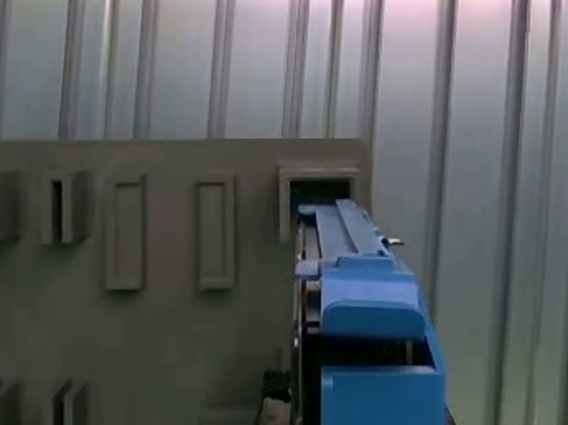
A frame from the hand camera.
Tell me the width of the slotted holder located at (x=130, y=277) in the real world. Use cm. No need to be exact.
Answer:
2 centimetres
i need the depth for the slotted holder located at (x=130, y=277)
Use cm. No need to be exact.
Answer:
33 centimetres
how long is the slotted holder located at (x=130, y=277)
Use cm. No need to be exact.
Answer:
6 centimetres
